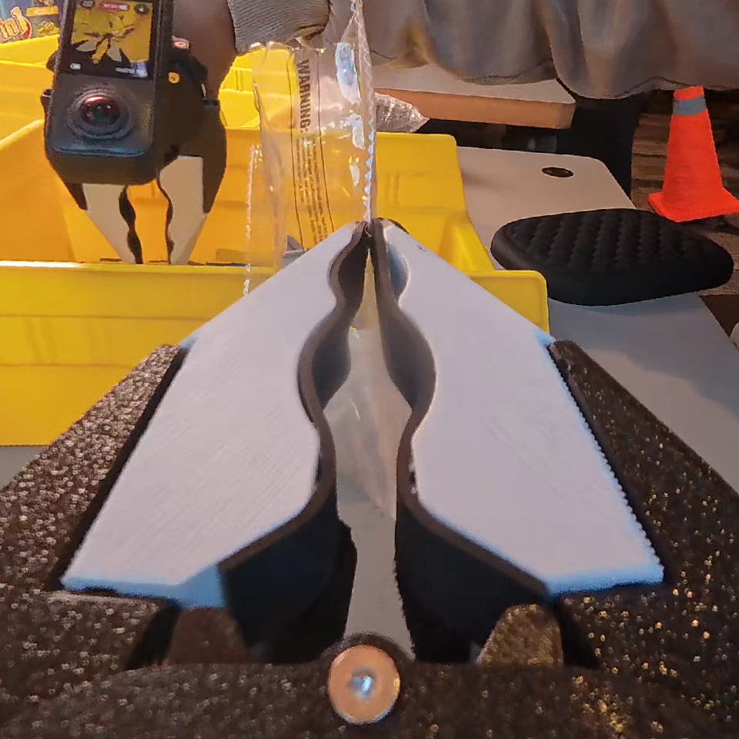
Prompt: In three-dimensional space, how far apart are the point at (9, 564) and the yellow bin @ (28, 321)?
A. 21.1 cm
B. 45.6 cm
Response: A.

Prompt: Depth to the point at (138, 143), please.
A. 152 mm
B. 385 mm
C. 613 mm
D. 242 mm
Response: D.

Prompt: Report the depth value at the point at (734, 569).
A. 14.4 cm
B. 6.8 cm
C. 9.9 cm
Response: B.

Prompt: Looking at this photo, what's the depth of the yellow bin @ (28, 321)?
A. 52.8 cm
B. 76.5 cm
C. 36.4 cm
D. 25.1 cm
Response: D.

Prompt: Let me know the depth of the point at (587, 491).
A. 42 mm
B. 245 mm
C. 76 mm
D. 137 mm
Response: C.

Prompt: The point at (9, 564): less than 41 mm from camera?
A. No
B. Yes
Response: A.

